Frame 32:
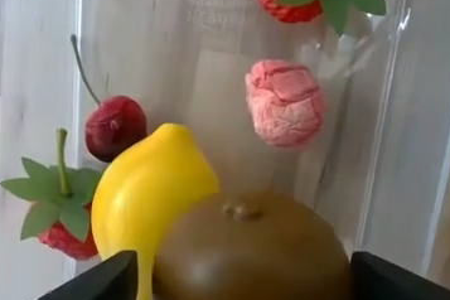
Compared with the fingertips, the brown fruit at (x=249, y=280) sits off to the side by 0.3 cm to the left.
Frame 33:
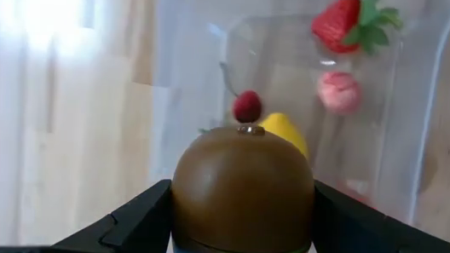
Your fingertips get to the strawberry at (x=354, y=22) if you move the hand 6.8 cm to the right, 6.9 cm up and 7.8 cm forward.
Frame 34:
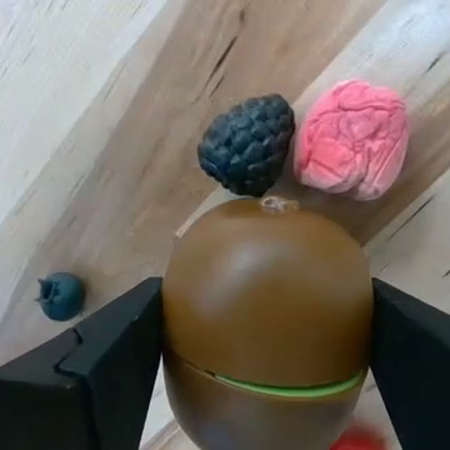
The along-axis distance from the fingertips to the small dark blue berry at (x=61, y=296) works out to 1.6 cm.
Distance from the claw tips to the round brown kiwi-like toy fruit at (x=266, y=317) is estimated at 2.3 cm.
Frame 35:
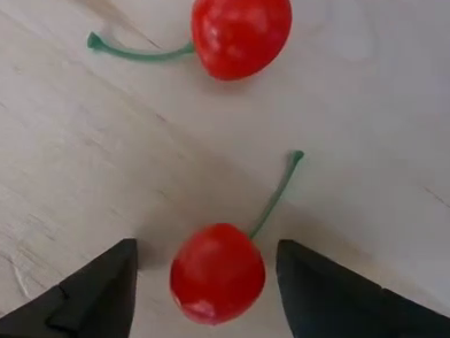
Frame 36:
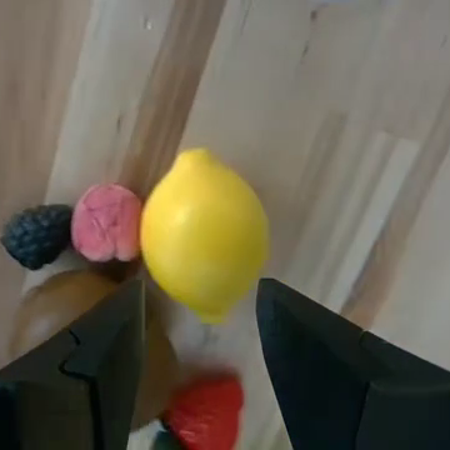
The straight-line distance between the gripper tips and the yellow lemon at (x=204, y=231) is 2.7 cm.
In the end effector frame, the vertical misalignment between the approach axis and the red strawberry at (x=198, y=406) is 7.0 cm down.
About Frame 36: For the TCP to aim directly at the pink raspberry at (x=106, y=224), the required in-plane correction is 3.4 cm to the left and 0.6 cm up.
